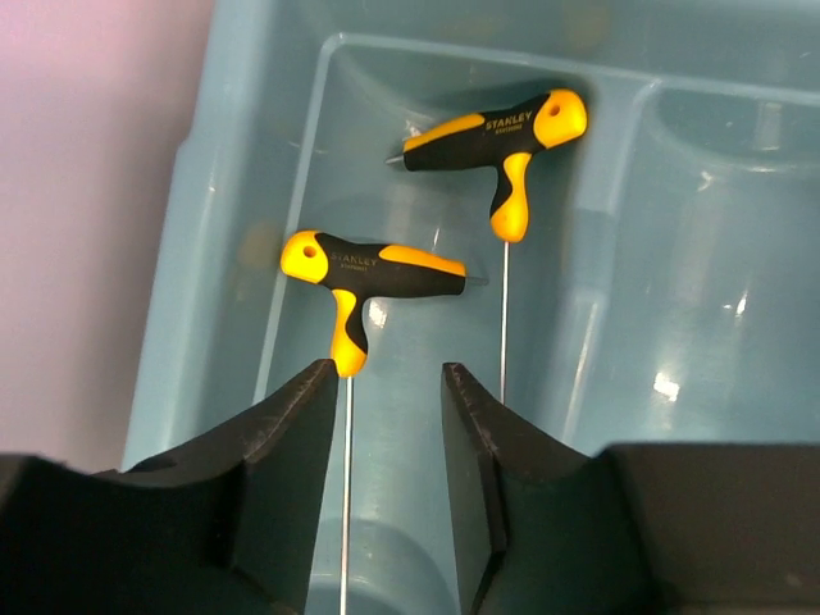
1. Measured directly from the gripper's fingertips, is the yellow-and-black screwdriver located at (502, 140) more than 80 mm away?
yes
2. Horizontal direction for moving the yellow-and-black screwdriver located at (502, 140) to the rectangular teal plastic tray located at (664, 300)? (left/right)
right
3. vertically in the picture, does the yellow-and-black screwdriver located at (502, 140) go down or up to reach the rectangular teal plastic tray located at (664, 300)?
down
